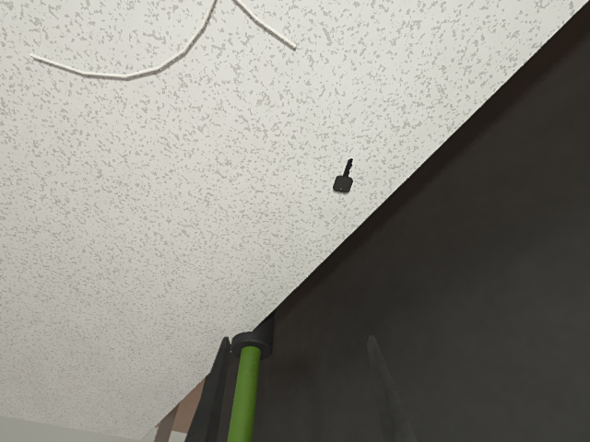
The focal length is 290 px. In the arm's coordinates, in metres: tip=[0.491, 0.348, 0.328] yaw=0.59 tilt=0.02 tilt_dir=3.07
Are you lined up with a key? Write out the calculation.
Key: pixel (344, 180)
Going straight down, the gripper lands at: (298, 122)
Offset right in the picture ≈ 0.059 m
Offset up in the picture ≈ -0.074 m
Picture right, in the arm's axes = (cos(yaw), sin(yaw)) = (cos(0.59), sin(0.59)) = (0.831, 0.556)
Picture up, in the arm's axes = (-sin(yaw), cos(yaw)) = (-0.556, 0.831)
Move = offset right × picture right + offset up × picture up = 0.059 × (0.831, 0.556) + (-0.074) × (-0.556, 0.831) = (0.090, -0.029) m
Goal = tip + move = (0.491, 0.348) + (0.090, -0.029) = (0.581, 0.319) m
Length of the move = √(0.090² + (-0.029)²) = 0.095 m
Lined up (within 0.02 m)? 0.095 ≥ 0.02, so no
